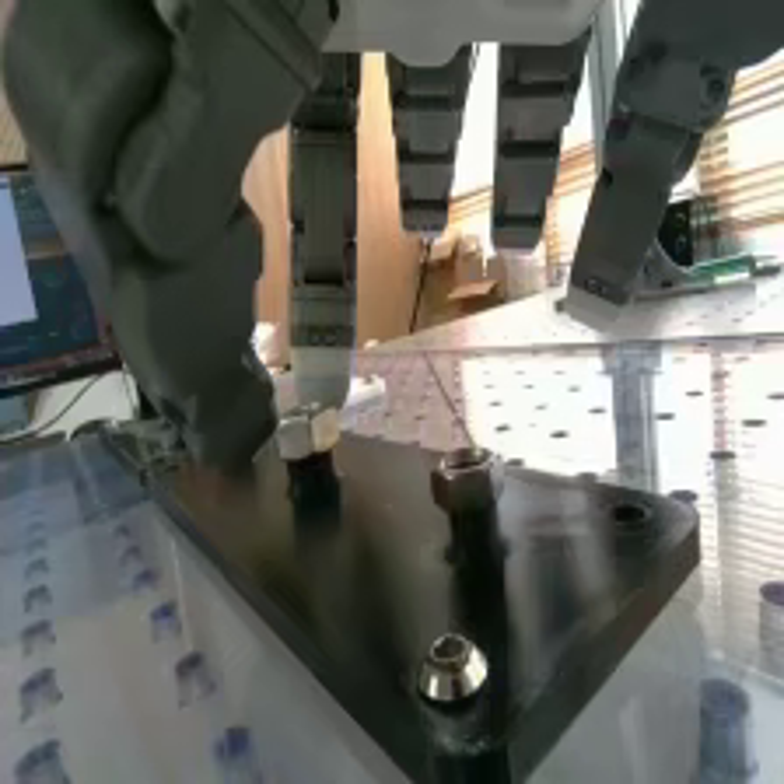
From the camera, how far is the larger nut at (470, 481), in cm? 8.8 cm
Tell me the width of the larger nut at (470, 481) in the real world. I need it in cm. 1.3 cm
